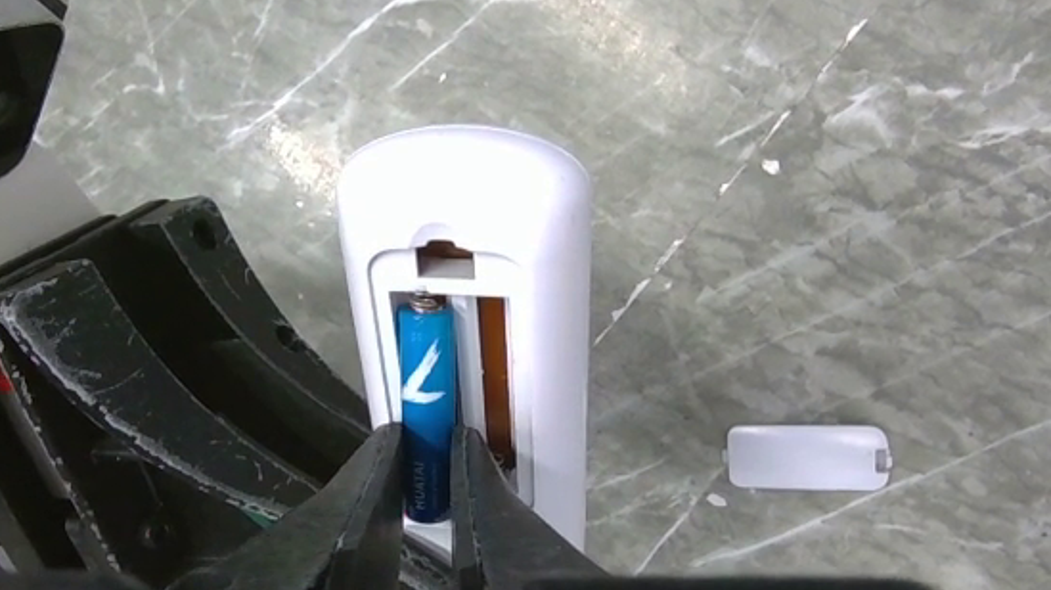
In this picture, how far from the camera is the thin blue battery located at (424,322) in cm? Leave out the unit.
Answer: 13.7
To pick up the thin blue battery located at (424,322), how wide is it across in cm? Leave out the unit.
Answer: 1.0
